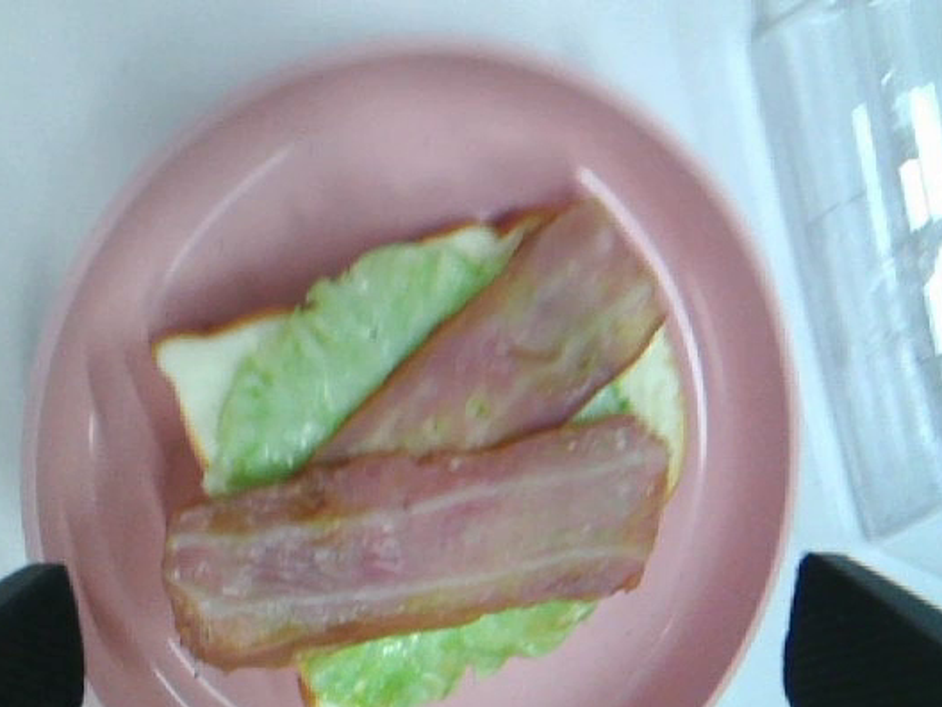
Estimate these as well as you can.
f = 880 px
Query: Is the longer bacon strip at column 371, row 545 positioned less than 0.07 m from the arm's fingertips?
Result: no
